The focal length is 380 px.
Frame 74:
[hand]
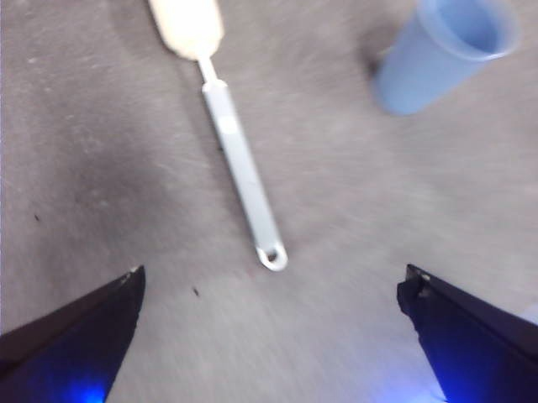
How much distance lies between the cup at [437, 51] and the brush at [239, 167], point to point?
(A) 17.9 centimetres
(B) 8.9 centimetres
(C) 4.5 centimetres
A
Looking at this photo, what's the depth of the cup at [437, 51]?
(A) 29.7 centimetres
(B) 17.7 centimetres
A
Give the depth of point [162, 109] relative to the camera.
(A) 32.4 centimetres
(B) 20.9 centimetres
A
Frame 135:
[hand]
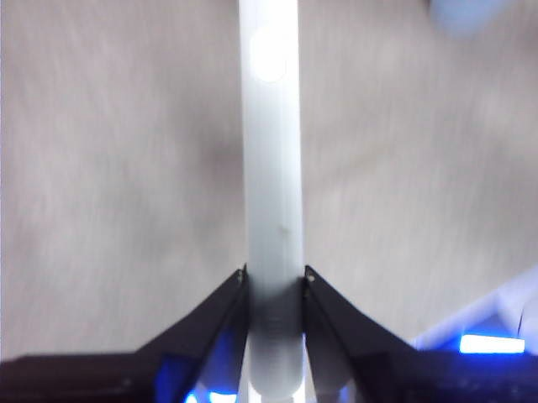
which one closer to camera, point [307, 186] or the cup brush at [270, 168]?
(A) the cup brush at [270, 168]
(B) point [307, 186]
A
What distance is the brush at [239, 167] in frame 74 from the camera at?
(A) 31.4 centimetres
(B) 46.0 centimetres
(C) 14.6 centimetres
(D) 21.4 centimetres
A
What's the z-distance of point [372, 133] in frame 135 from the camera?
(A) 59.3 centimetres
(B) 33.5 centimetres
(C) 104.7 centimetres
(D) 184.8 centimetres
B
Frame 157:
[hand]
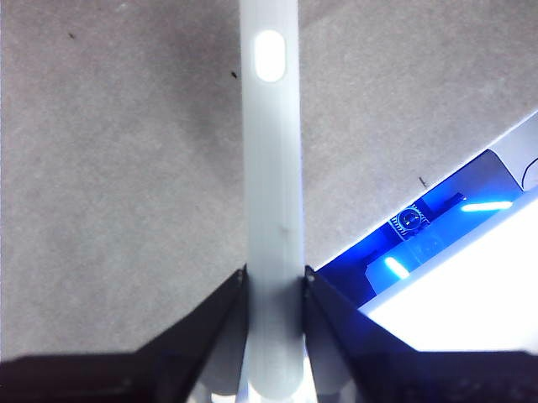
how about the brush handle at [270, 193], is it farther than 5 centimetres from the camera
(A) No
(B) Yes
B
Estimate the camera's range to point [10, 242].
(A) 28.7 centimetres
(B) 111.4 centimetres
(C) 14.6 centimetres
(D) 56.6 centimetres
A
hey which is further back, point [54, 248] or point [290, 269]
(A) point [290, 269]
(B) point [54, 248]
B
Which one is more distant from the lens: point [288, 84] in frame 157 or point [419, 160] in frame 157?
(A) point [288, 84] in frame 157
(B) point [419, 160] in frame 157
B
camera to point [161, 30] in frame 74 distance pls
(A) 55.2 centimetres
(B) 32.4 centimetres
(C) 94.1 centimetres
B
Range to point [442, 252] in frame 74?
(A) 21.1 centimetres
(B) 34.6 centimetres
B
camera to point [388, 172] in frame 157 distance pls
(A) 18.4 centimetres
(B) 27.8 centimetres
B
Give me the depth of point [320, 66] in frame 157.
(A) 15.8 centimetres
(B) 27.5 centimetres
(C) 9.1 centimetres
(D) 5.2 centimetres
B
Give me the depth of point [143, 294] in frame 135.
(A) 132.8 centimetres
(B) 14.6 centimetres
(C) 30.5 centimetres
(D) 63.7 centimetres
C
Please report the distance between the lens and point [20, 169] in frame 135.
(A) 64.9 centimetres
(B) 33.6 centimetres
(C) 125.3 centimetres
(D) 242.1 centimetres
B
